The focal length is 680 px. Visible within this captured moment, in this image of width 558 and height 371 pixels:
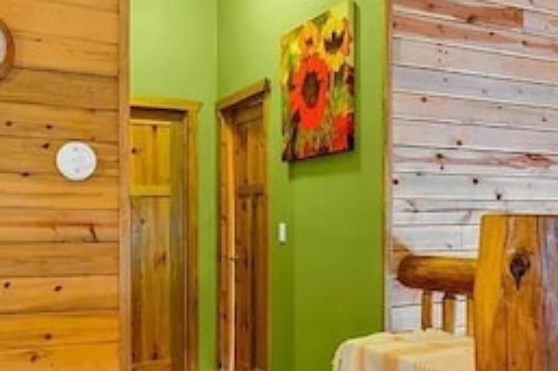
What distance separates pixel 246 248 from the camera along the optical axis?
4711 millimetres

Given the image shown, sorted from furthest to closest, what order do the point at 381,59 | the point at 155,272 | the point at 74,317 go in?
the point at 155,272 > the point at 381,59 > the point at 74,317

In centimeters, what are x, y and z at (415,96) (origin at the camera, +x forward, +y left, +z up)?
(317, -64, 41)

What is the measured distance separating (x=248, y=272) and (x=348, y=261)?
139cm

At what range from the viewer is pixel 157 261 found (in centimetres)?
487

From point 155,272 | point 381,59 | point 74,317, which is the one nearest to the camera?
point 74,317

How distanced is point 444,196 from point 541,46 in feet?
3.29

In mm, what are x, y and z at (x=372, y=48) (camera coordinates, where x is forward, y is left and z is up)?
(3235, -446, 644)

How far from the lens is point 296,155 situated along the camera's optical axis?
12.6 feet

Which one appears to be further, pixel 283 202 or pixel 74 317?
pixel 283 202

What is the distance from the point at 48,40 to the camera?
2481 mm

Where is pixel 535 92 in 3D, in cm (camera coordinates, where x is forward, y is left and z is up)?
(349, -133, 48)

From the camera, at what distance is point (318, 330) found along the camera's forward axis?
144 inches

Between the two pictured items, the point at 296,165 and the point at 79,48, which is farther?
the point at 296,165

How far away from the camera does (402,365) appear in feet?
7.68

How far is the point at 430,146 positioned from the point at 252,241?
1.75 metres

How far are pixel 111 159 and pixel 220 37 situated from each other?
8.68 ft

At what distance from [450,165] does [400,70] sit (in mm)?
520

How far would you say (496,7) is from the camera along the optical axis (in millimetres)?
3405

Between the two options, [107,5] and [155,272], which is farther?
[155,272]

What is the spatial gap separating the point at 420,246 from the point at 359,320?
0.47 m

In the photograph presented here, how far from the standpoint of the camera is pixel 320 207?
3.67 meters

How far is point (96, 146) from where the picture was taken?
2.54m
